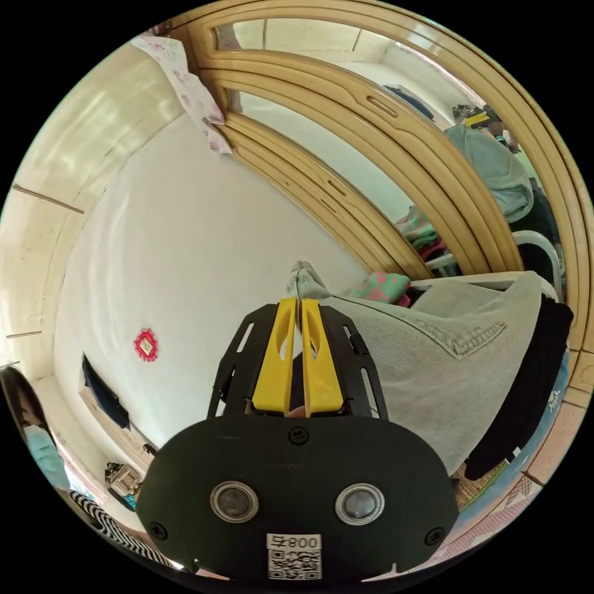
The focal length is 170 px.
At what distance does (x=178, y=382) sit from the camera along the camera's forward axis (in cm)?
91.7

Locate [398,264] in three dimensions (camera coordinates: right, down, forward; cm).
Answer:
(35.2, -13.3, 54.4)

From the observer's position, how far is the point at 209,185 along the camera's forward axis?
0.856 m

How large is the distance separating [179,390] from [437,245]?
1575 millimetres

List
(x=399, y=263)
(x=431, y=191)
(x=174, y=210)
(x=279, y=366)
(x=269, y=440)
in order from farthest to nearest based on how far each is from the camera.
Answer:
(x=174, y=210) → (x=399, y=263) → (x=431, y=191) → (x=279, y=366) → (x=269, y=440)

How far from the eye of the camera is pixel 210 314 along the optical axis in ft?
3.011

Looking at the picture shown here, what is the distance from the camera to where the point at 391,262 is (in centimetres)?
56.4

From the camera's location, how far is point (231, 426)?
0.045m

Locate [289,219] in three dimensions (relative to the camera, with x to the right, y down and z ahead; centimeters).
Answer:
(-4.9, -47.9, 94.5)

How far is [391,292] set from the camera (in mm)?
431

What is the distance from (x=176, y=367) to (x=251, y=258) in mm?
844

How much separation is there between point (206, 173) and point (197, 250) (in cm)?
53.2

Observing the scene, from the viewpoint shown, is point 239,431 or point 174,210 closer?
point 239,431

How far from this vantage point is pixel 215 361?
36.97 inches

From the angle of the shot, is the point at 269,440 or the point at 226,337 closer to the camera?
the point at 269,440

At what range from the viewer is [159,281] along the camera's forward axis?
863mm

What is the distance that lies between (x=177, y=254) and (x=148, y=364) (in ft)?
2.532

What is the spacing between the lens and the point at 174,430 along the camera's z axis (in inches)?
36.54

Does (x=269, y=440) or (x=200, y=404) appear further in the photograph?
(x=200, y=404)

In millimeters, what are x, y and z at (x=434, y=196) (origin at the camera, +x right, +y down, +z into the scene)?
(287, -223, 258)

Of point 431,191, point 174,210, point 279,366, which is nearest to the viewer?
point 279,366

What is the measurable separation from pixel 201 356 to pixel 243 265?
0.605 metres

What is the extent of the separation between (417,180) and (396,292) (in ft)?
0.932
